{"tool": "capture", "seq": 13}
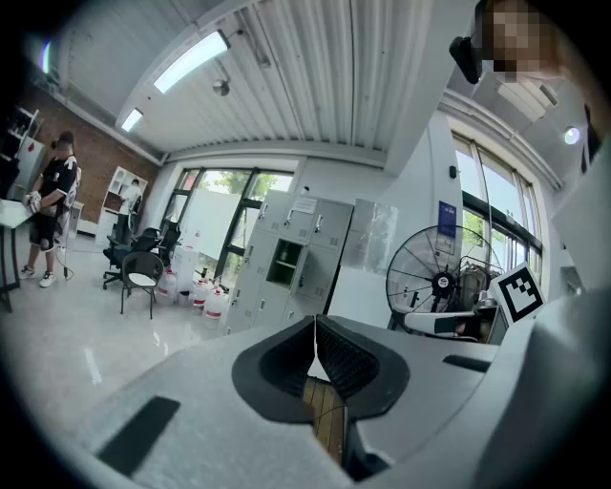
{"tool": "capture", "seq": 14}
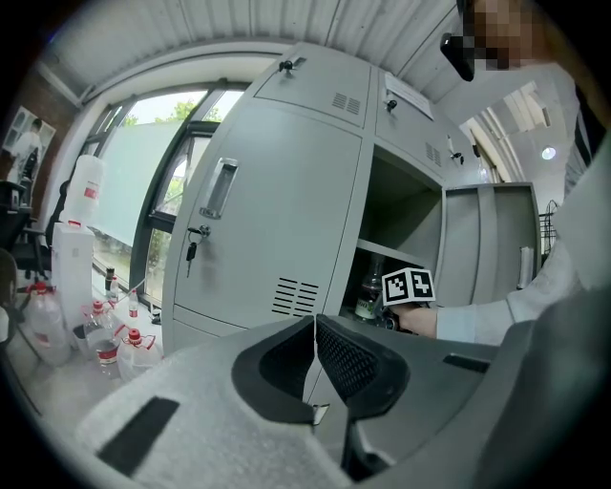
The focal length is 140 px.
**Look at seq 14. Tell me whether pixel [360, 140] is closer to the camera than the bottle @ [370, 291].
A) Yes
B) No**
A)

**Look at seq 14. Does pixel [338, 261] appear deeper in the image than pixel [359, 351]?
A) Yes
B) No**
A)

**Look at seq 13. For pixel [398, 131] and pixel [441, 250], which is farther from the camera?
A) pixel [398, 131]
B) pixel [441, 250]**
A)

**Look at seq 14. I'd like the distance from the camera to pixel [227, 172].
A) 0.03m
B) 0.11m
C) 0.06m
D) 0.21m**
D)

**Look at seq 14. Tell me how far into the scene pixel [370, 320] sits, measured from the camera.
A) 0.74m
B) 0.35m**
B)

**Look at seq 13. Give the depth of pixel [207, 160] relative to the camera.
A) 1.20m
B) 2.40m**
B)

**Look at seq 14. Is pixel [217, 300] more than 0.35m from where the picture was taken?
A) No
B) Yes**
A)

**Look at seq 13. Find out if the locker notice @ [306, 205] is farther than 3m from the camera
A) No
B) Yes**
A)

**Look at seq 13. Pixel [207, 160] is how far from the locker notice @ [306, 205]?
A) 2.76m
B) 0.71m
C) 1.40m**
A)

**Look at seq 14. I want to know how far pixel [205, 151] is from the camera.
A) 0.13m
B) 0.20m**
B)

